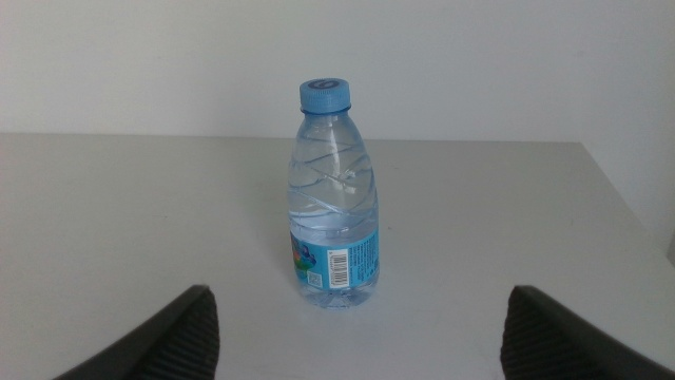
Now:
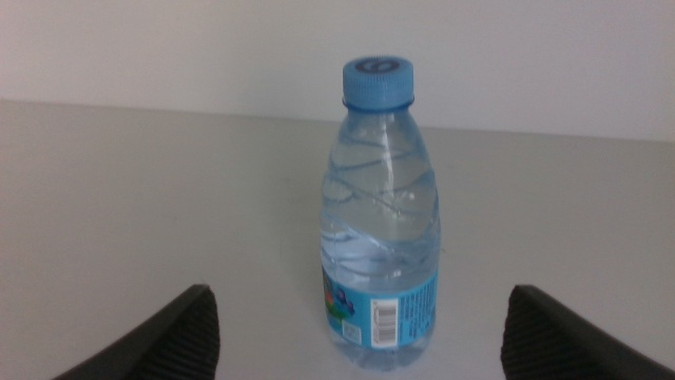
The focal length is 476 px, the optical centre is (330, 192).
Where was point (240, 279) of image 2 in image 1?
[226, 257]
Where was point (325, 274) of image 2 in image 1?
[293, 238]
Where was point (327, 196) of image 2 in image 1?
[293, 177]
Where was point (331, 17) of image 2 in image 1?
[290, 49]
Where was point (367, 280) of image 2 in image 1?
[324, 236]
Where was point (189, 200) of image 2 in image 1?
[176, 202]
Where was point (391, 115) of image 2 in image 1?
[335, 116]
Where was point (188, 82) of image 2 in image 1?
[167, 107]
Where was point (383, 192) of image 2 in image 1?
[332, 170]
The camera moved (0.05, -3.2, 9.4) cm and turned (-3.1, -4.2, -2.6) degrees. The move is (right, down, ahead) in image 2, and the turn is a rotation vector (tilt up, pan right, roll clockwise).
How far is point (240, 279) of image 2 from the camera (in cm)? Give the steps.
Match in image 1: (226, 257)
Lens distortion: small
Corrected for the turn = (226, 257) rotated by (3.1, 4.2, 2.6) degrees = (260, 226)
Disparity in y = 226 - 279 = -53 px
Pixels from centre = 226 - 192 = 34 px
Depth = (focal length * move down - pixels from centre * move ahead) / disparity = (476 * (-3.2) - 34 * 9.4) / (-53) = (-1523.2 - 319.6) / (-53) = -1842.8 / (-53) = 34.8 cm
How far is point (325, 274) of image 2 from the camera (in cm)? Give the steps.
Match in image 1: (293, 238)
Lens distortion: small
Corrected for the turn = (293, 238) rotated by (3.1, 4.2, 2.6) degrees = (327, 211)
Disparity in y = 211 - 274 = -63 px
Pixels from centre = 211 - 192 = 19 px
Depth = (focal length * move down - pixels from centre * move ahead) / disparity = (476 * (-3.2) - 19 * 9.4) / (-63) = (-1523.2 - 178.6) / (-63) = -1701.8 / (-63) = 27.0 cm
